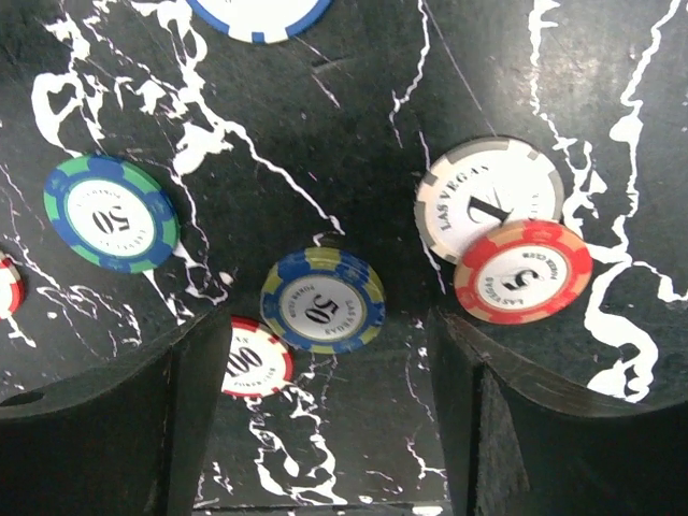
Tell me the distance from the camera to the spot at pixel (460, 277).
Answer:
It's roughly 5.5 inches from the lens.
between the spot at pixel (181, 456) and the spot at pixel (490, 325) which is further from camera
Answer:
Farther: the spot at pixel (490, 325)
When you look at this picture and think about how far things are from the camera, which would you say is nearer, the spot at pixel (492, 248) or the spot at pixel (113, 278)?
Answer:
The spot at pixel (492, 248) is nearer.
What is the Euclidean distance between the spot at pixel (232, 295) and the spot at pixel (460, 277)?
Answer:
Roughly 3.0 inches in a straight line.
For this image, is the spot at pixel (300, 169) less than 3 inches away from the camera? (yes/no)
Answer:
no
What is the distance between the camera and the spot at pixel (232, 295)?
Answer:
It's roughly 6.2 inches from the lens.
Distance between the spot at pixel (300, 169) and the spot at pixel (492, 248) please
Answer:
It comes to 2.3 inches.
